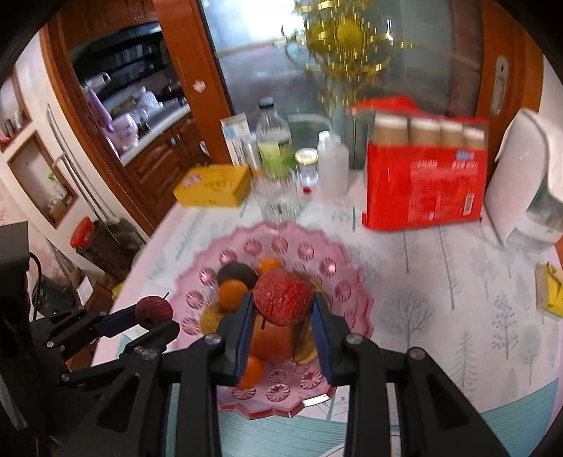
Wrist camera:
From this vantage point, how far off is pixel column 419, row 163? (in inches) 10.7
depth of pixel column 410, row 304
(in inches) 11.1
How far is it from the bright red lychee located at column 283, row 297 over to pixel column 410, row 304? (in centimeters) 28.1
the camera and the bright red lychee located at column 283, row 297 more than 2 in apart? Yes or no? yes
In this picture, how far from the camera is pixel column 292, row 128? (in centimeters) 45.2
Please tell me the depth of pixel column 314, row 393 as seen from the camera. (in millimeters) 188
